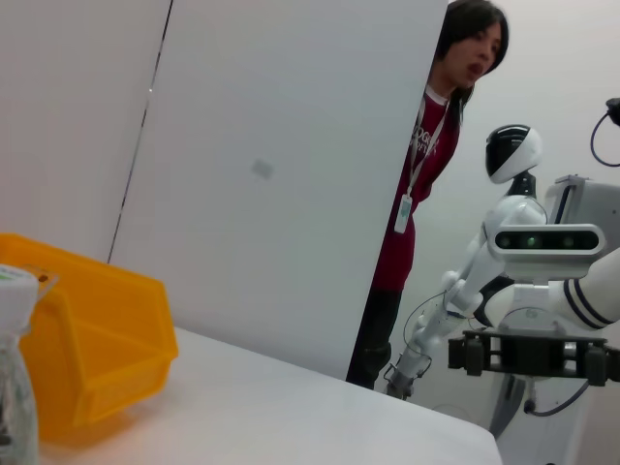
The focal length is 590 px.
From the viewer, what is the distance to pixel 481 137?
8.062 feet

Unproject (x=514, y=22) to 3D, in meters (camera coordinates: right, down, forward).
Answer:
(0.863, -0.869, 2.432)

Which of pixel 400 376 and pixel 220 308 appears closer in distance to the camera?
pixel 220 308

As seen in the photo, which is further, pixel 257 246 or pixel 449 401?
pixel 449 401

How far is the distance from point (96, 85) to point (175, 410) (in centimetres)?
42.4

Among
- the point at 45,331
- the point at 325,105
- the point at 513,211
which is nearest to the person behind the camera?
the point at 45,331

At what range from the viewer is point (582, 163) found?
95.43 inches

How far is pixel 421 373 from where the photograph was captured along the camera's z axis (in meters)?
2.02

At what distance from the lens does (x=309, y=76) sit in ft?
2.85

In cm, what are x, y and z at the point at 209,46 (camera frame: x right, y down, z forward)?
(-13.9, -28.1, 88.1)

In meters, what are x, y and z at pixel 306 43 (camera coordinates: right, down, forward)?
(0.005, -0.281, 0.867)

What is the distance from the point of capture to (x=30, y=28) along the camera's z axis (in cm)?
61.4

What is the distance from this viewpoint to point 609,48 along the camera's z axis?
2394 mm

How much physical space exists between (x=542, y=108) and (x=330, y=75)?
6.066ft

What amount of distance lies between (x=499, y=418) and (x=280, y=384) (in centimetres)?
154.6

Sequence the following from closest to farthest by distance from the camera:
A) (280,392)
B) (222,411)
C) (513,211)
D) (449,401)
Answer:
(222,411), (280,392), (513,211), (449,401)

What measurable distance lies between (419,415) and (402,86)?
0.46m

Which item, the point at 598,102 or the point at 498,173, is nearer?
the point at 498,173

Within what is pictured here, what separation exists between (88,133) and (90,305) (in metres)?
0.29

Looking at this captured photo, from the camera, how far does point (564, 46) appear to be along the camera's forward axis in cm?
241.5

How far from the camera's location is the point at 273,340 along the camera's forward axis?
888 millimetres

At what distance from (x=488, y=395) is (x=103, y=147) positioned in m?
1.95

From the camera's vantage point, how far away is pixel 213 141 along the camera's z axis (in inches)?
35.04
